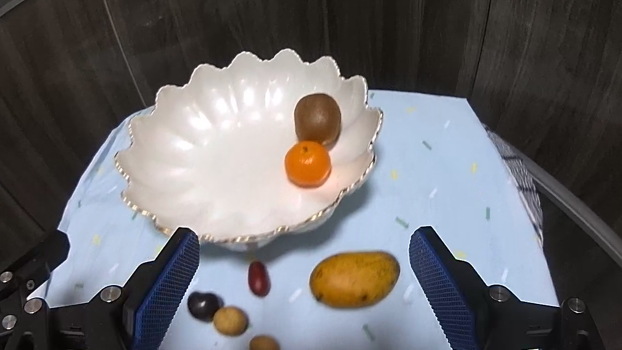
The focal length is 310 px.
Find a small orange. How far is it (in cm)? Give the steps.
Pixel: (307, 164)
Opposite edges: (284, 164), (331, 164)
Apparent size = 331 - 284 = 47 px
Real size ~ 4.7 cm
Distance = focal length * real size / apparent size = 310 * 4.7 / 47 = 31.0 cm
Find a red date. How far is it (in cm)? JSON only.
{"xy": [258, 278], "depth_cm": 24.0}
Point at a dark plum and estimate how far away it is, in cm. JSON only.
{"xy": [204, 306], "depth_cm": 21.7}
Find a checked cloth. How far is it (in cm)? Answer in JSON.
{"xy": [520, 177], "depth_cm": 29.8}
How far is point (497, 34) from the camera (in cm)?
33.6
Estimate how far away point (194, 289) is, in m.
0.247
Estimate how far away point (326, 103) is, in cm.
33.0
